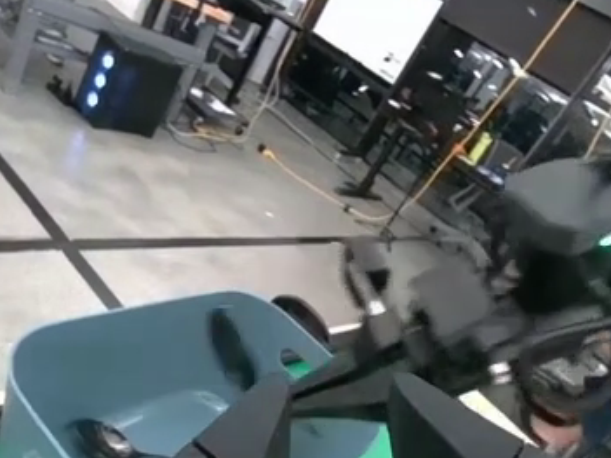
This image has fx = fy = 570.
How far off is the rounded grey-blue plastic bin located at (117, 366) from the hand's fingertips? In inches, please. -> Measured at the fingertips, my distance to the rounded grey-blue plastic bin located at (117, 366) is 14.2 in.
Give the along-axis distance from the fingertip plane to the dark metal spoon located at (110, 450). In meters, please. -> To be level with the dark metal spoon located at (110, 450), the gripper must still advance 0.267 m.
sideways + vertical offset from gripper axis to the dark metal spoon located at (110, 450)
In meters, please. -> To center the dark metal spoon located at (110, 450) on the tool axis, the gripper moves 0.147 m left and 0.199 m down.
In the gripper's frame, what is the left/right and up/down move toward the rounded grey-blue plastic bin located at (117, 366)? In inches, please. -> The alignment correction needed for the rounded grey-blue plastic bin located at (117, 366) in the gripper frame is 5.7 in left and 5.6 in down.
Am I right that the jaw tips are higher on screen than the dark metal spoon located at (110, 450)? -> Yes.
